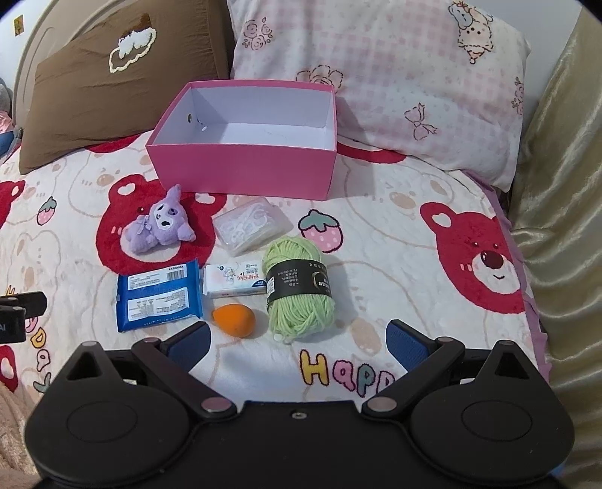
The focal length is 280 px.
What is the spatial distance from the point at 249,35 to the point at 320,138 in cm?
23.9

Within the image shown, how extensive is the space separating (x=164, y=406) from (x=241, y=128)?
50.3cm

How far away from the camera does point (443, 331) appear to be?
297mm

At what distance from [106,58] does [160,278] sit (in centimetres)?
50.4

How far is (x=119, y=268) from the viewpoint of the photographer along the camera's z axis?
0.32 meters

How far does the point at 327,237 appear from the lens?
365mm

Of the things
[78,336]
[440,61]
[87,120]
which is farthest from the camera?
[87,120]

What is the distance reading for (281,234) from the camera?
0.37 meters

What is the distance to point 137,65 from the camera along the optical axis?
37.0 centimetres

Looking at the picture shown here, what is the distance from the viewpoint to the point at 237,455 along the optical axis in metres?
0.04

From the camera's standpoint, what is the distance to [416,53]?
0.36 m

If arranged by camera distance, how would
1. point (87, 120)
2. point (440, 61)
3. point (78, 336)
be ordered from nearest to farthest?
point (78, 336)
point (440, 61)
point (87, 120)

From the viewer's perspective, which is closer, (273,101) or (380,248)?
(380,248)

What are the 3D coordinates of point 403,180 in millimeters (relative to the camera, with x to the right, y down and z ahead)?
(173, -130, 426)

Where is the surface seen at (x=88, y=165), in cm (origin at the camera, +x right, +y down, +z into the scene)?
(-42.3, -19.1, 42.4)

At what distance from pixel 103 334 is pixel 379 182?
0.45 m

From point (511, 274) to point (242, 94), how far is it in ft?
1.73

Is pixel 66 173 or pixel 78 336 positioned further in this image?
pixel 66 173

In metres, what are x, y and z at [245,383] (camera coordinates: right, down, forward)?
(-0.055, 0.127, 0.264)

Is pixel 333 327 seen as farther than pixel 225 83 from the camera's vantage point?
No

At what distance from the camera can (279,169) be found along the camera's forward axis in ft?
1.15

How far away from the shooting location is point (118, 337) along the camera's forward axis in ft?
0.89

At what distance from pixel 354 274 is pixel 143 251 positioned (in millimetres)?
278
